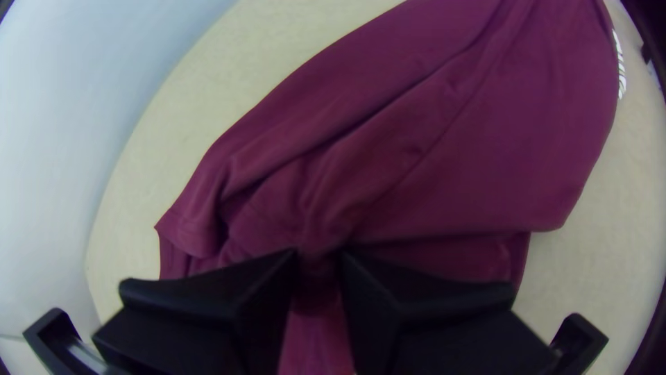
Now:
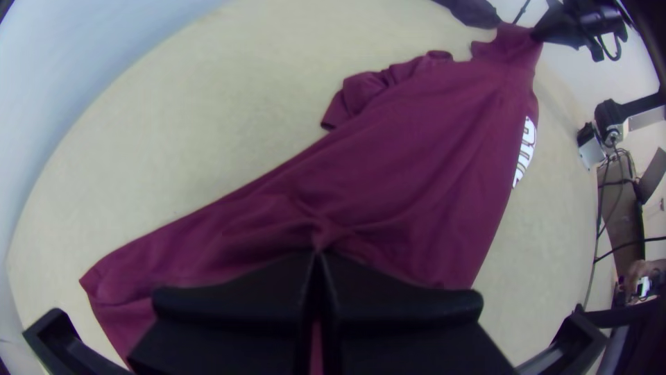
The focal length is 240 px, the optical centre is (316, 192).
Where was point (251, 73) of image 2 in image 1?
[326, 8]
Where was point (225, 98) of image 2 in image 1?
[306, 32]
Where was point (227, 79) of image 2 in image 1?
[303, 18]
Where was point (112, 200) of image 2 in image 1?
[194, 158]
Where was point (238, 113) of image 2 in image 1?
[325, 40]
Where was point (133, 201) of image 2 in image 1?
hidden
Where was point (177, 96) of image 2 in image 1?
[252, 45]
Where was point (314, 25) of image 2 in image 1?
out of view
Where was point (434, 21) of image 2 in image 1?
out of view
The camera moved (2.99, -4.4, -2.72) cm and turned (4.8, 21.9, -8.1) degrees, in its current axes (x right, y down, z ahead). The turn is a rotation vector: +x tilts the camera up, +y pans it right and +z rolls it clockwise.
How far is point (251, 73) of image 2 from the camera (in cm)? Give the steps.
Same point in image 1: (326, 8)
Lens distortion: too large to triangulate
Estimated depth ≈ 22.5 cm
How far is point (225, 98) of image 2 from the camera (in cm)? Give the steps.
Same point in image 1: (306, 32)
Lens distortion: too large to triangulate
Estimated depth ≈ 21.2 cm
